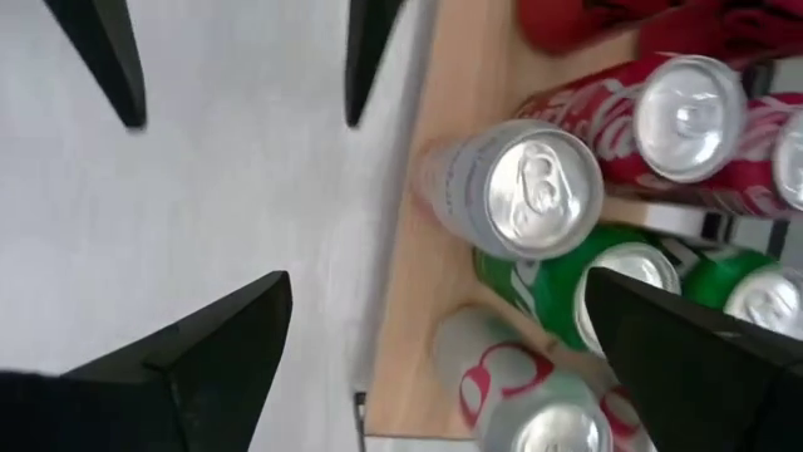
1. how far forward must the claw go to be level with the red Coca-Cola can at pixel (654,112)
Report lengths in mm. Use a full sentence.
The along-axis distance from the fingertips to the red Coca-Cola can at pixel (654,112) works out to 92 mm.
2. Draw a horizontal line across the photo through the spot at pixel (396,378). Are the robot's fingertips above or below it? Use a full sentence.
In the photo, the robot's fingertips are above the spot at pixel (396,378).
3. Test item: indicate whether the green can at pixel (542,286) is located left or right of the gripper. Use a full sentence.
In this image, the green can at pixel (542,286) sits on the gripper's right.
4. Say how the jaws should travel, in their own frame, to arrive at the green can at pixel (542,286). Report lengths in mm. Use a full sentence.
The hand-frame displacement from the fingertips to the green can at pixel (542,286) is 59 mm right, 42 mm down and 82 mm forward.
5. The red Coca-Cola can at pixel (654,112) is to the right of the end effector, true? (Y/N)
Y.
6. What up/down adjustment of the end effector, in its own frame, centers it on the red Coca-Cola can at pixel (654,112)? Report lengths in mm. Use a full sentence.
In the gripper's frame, the red Coca-Cola can at pixel (654,112) sits relative to its pointing line, up or down, at 41 mm up.
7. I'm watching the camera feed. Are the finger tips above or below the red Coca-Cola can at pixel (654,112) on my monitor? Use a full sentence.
The finger tips appear below the red Coca-Cola can at pixel (654,112) in the picture.
